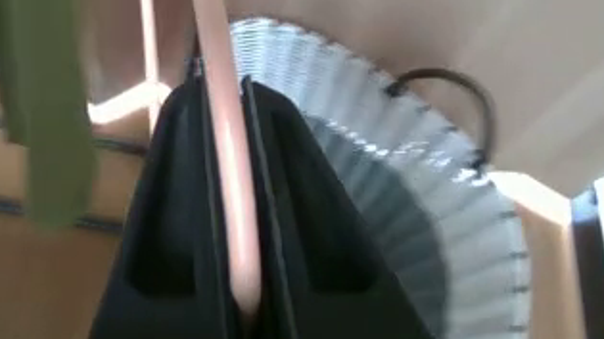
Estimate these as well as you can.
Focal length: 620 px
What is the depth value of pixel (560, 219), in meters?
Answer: 1.411
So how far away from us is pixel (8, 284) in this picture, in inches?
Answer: 41.0
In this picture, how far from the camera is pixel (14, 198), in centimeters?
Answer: 109.8
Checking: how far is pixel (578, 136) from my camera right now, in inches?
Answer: 48.5
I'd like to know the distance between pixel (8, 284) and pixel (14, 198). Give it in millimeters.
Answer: 161
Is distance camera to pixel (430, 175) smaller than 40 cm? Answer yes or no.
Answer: No.
